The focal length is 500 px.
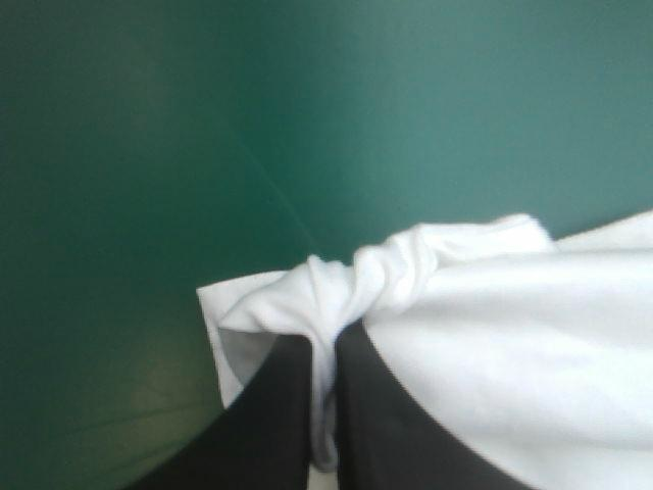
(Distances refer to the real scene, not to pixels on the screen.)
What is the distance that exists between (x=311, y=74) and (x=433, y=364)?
118 millimetres

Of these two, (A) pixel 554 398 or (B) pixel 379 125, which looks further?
(B) pixel 379 125

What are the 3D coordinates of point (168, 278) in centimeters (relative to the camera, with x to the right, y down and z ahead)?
(-5.8, 2.2, 19.3)

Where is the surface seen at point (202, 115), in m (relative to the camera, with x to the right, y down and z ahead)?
(-0.048, -0.042, 0.202)

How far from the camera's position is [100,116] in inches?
8.16

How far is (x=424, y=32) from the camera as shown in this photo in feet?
0.636

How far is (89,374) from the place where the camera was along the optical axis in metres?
0.191

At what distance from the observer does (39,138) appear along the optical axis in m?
0.210

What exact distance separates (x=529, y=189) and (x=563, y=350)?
60 millimetres

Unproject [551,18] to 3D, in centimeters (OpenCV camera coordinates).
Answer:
(8.4, -7.4, 18.7)

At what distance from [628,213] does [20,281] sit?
0.741 ft

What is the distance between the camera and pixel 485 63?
18.9cm

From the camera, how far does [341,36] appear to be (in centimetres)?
19.8

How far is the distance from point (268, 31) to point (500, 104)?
9.4 cm

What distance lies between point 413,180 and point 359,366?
0.106 meters

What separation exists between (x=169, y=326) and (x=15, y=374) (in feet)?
0.209

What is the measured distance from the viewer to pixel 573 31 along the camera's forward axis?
0.186 metres

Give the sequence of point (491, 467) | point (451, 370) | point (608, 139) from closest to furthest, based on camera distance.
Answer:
point (491, 467)
point (451, 370)
point (608, 139)

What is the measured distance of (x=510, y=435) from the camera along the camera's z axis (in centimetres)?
14.4

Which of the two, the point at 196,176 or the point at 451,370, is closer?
the point at 451,370

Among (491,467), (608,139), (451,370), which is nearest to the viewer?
(491,467)

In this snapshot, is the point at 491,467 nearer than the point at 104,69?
Yes

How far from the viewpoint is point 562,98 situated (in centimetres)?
18.3
